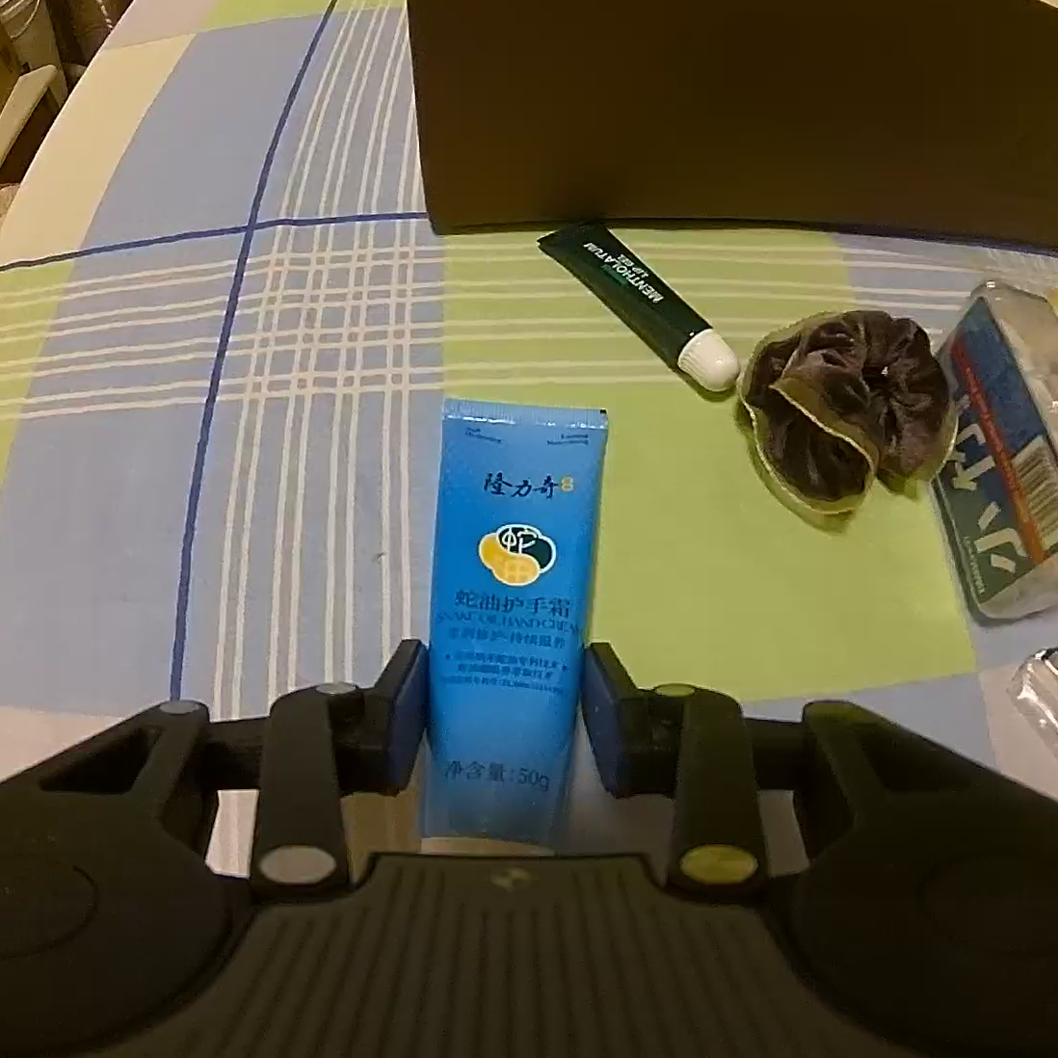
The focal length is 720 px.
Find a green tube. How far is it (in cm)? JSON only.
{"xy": [635, 296], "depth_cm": 21.6}
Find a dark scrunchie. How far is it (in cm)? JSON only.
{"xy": [841, 410], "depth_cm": 16.8}
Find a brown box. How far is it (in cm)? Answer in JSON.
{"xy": [765, 84], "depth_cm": 18.5}
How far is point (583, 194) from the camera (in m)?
0.226
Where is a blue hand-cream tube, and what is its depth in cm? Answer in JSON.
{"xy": [513, 546], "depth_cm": 13.0}
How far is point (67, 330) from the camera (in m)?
0.219
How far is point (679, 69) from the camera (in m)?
0.181
